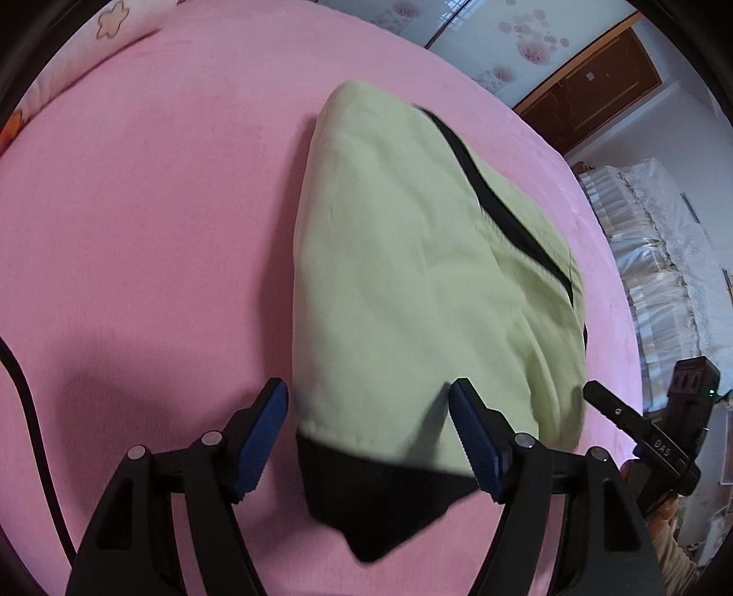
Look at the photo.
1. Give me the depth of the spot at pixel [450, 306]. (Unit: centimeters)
15.8
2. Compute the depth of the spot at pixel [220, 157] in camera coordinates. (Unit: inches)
6.4
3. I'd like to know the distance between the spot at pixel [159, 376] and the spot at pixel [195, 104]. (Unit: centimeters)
23.1
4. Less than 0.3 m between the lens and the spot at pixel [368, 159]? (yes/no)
Yes
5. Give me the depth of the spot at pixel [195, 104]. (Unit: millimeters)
167
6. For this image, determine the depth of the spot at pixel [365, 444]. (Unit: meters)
0.107
